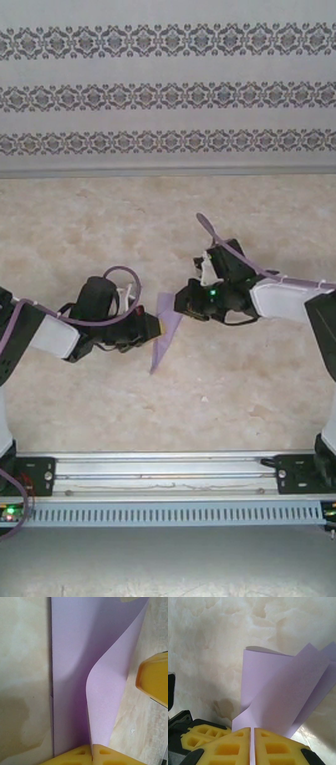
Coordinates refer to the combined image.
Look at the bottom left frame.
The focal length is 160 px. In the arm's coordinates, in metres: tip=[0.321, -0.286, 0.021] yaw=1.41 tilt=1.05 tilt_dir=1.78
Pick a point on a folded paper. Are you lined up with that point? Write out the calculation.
Folded paper: at (73, 657)
Going straight down, the gripper lands at: (83, 749)
Offset right in the picture ≈ -0.009 m
Offset up in the picture ≈ 0.054 m
Picture right, in the arm's axes = (cos(yaw), sin(yaw)) = (cos(1.41), sin(1.41)) = (0.160, 0.987)
Picture up, in the arm's axes = (-sin(yaw), cos(yaw)) = (-0.987, 0.160)
Move = offset right × picture right + offset up × picture up = -0.009 × (0.160, 0.987) + 0.054 × (-0.987, 0.160) = (-0.055, 0.000) m
New position = tip + move = (0.321, -0.286) + (-0.055, 0.000) = (0.266, -0.286) m
Length of the move = √((-0.055)² + 0.000²) = 0.055 m
Lined up (within 0.02 m)? 0.055 ≥ 0.02, so no
